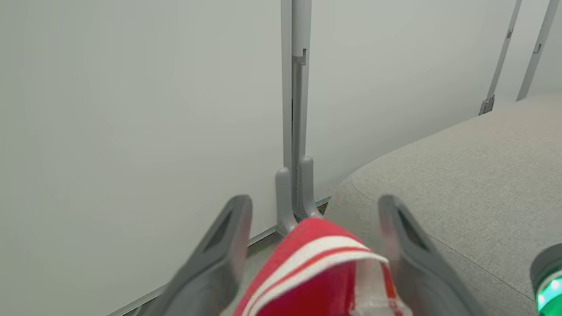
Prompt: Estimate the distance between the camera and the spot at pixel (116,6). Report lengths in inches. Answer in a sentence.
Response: As far as I can tell, the spot at pixel (116,6) is 19.1 inches from the camera.

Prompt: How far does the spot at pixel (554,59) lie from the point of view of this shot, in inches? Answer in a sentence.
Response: In camera coordinates, the spot at pixel (554,59) has a depth of 44.1 inches.

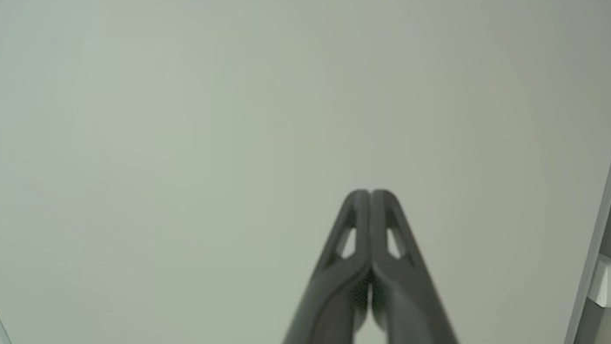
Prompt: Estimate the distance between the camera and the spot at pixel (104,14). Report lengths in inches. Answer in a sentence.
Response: As far as I can tell, the spot at pixel (104,14) is 25.1 inches from the camera.

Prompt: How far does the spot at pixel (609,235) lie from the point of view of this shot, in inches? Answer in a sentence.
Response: In camera coordinates, the spot at pixel (609,235) has a depth of 30.1 inches.

